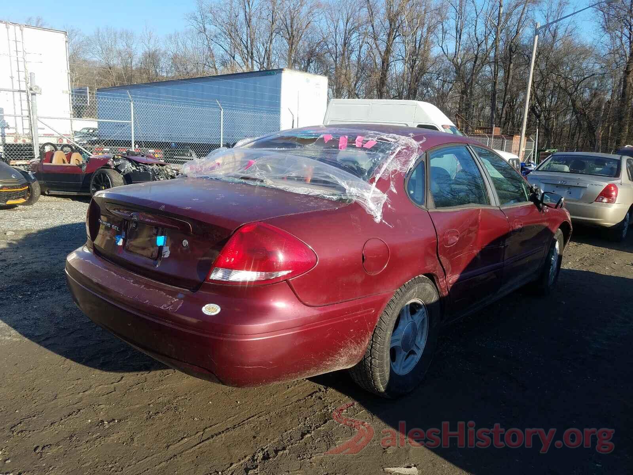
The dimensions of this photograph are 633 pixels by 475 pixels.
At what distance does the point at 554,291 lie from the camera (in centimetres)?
536

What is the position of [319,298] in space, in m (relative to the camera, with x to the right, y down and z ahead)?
(0.01, 0.29, 2.38)

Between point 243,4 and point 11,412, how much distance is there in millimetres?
46628

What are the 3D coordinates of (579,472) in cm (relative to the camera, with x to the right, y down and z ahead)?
(127, 113, 243)

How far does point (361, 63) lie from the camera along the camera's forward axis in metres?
42.0

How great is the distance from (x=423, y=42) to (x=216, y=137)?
26.0 m

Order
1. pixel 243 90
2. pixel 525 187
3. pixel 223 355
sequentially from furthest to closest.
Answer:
pixel 243 90
pixel 525 187
pixel 223 355

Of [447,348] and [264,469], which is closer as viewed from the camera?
[264,469]

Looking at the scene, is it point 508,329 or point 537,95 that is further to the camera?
point 537,95

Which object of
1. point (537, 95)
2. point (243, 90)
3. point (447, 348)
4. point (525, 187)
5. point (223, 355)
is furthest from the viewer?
point (537, 95)

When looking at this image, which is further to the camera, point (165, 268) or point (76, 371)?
point (76, 371)

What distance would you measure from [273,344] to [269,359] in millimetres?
73

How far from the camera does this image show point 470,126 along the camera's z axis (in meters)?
35.6

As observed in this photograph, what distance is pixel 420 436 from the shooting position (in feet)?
8.71

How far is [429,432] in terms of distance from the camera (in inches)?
106

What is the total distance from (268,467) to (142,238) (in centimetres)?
130

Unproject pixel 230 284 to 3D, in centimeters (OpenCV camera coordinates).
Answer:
(-39, 21, 228)

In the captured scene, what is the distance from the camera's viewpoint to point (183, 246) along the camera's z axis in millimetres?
2447

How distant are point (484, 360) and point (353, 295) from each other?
5.18ft

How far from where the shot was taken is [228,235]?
91.4 inches

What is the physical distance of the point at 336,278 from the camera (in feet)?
7.93

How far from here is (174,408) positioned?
9.11 ft

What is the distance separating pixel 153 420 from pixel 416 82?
41.1 meters
